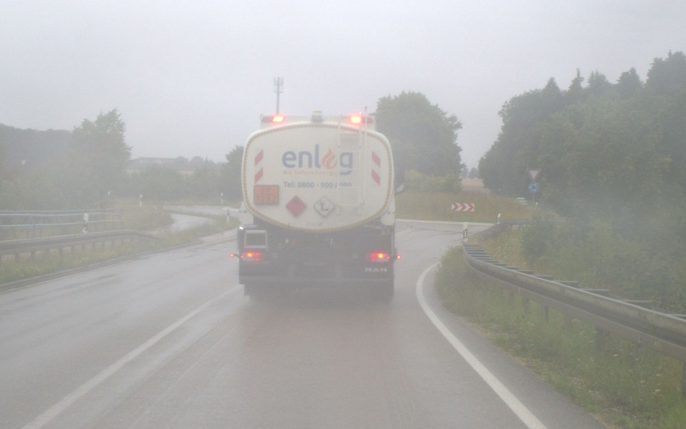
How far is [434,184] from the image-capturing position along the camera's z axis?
78.6ft

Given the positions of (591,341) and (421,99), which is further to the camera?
(421,99)

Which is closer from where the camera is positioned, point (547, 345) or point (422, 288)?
point (547, 345)

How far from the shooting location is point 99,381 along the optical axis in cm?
1367

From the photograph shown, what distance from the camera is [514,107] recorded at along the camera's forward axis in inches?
940

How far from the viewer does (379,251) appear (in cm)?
2390

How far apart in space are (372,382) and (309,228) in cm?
255

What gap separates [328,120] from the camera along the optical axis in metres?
24.0

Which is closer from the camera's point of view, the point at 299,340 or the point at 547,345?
the point at 547,345

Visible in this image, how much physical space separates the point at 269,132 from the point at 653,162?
86.6 ft

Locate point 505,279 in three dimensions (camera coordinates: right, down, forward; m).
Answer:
(2.48, 0.99, 23.65)

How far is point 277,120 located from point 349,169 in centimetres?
137

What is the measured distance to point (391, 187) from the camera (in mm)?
24023

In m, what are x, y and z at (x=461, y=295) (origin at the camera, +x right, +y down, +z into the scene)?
(2.01, 1.36, 26.29)

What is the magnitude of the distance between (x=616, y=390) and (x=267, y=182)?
40.7ft

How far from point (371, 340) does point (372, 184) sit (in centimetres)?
240

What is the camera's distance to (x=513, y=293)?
23964mm

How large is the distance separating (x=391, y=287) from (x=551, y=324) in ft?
16.4

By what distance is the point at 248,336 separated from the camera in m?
23.9

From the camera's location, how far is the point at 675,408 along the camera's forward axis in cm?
1184

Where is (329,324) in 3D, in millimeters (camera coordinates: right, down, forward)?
(-206, 1690, 23918)
